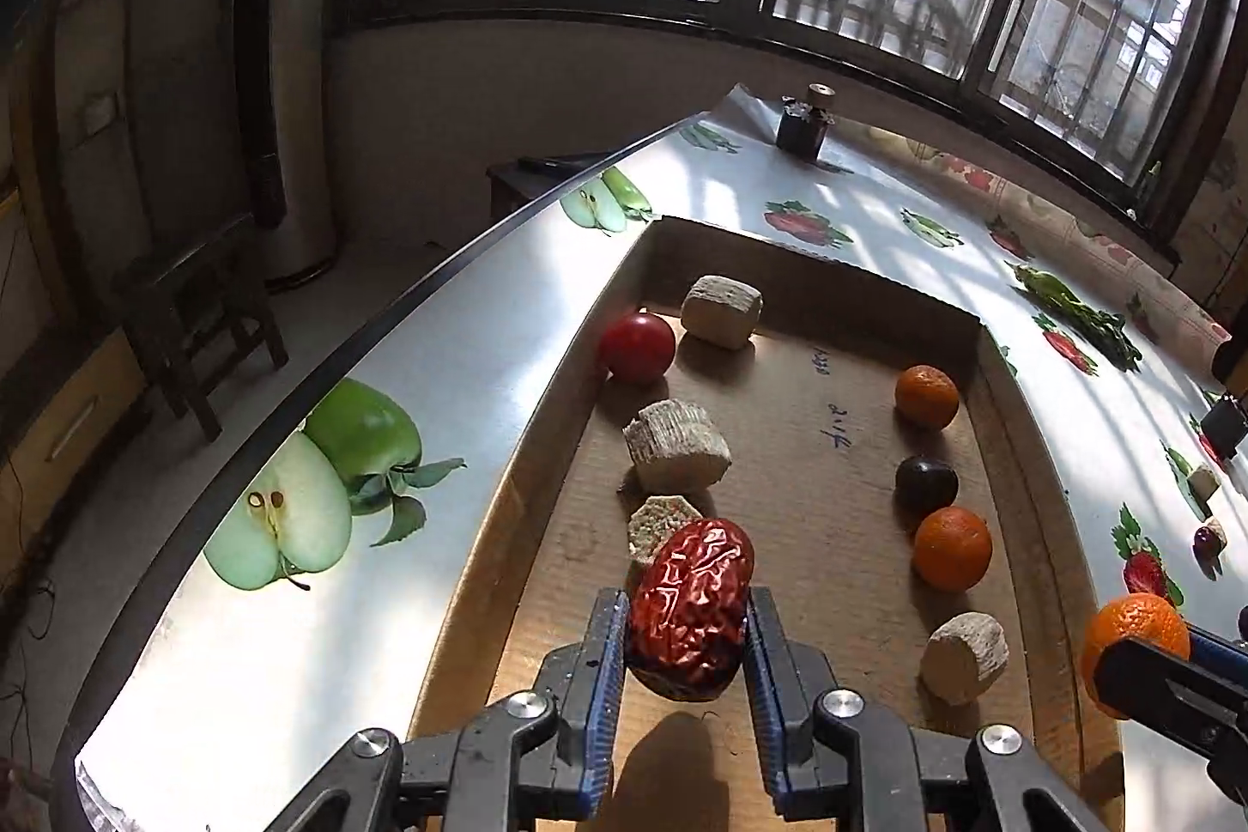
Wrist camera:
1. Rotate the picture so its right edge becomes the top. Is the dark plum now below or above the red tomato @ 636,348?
above
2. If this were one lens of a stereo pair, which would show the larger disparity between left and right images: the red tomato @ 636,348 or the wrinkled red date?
the wrinkled red date
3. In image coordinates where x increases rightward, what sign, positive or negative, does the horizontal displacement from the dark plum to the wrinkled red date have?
negative
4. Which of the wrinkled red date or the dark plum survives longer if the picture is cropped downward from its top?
the wrinkled red date
